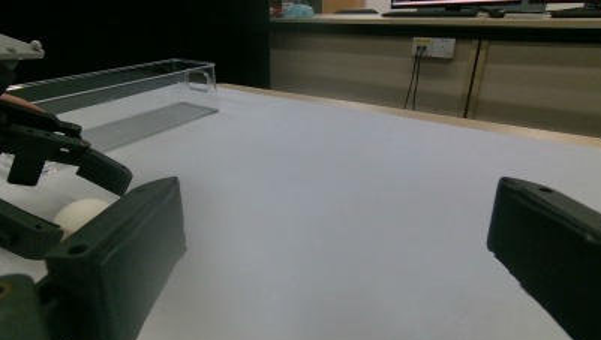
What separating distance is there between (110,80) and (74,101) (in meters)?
0.107

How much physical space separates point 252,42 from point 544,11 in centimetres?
128.8

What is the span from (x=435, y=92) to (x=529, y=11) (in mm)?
548

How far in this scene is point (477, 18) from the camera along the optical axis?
4.330ft

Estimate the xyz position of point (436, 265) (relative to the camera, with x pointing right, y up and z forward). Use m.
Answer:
(0.089, -0.062, 0.210)

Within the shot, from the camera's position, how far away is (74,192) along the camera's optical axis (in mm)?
308

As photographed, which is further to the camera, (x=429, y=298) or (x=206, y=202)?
(x=206, y=202)

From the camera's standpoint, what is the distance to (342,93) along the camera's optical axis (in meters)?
1.739

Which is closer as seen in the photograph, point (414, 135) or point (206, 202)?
point (206, 202)

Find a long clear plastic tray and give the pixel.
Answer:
(137, 84)

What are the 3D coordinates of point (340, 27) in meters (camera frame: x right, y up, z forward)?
(0.202, 0.708, 1.607)

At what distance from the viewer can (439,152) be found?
0.358 metres

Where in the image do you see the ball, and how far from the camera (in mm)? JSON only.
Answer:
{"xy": [77, 213], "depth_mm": 211}

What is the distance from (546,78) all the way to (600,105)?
20.7cm

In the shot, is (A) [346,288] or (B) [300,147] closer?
(A) [346,288]

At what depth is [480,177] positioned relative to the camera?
30.7 cm

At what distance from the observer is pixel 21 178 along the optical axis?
23.8cm

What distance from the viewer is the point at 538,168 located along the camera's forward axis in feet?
1.036

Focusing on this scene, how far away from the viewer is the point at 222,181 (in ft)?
1.042
